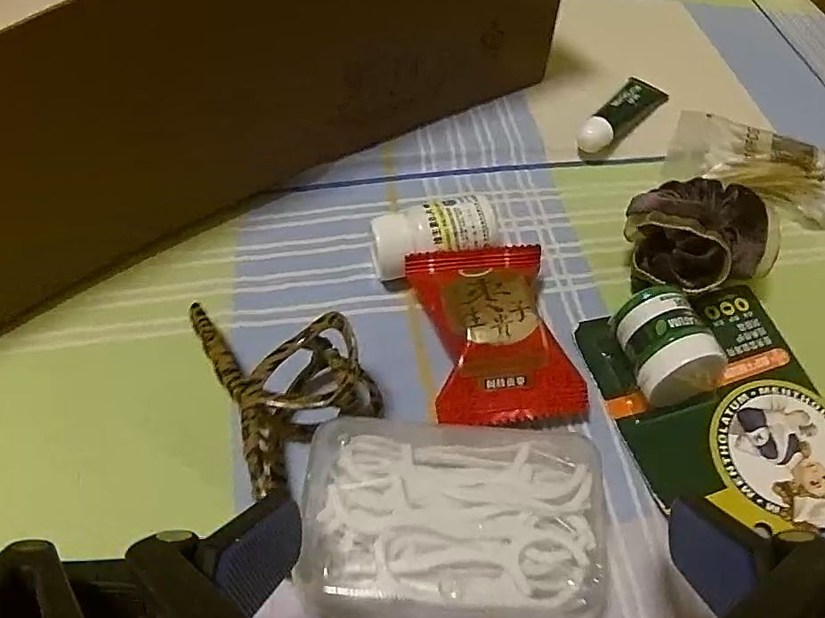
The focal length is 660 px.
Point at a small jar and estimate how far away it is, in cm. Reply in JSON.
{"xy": [674, 350], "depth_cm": 21.4}
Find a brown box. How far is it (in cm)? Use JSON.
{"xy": [130, 42], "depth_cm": 18.0}
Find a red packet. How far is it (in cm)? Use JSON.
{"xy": [510, 374], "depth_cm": 21.5}
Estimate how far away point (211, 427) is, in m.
0.213
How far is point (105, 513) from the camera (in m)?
0.188
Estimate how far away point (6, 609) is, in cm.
7.0
